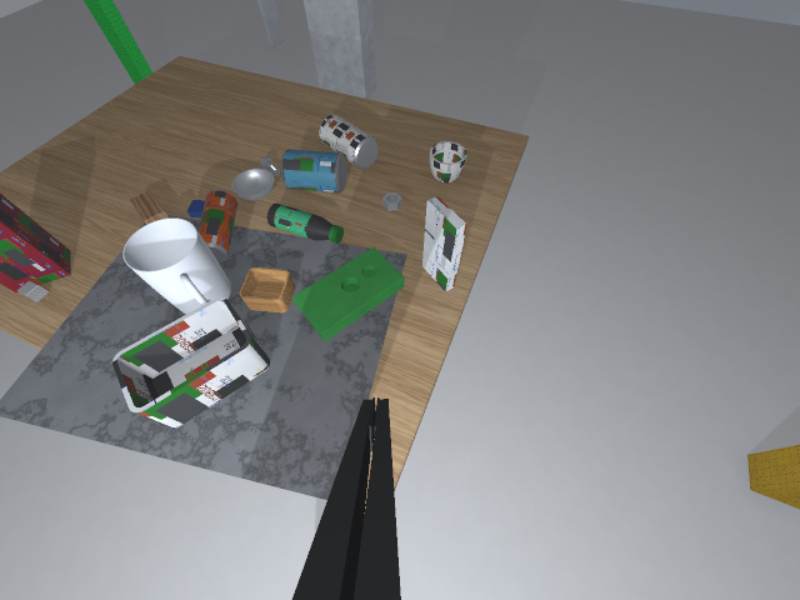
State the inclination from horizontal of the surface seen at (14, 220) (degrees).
90

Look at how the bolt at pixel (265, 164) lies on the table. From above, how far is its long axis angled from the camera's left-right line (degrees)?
50

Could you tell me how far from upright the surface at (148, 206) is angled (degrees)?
89

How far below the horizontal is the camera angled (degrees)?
58

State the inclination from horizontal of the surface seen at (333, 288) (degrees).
0

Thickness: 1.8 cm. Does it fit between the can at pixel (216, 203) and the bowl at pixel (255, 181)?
no

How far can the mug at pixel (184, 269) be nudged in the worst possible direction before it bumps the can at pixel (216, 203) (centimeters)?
1.3

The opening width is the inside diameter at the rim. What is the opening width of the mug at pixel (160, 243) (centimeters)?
9.3

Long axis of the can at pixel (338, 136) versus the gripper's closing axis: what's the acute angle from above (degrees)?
46

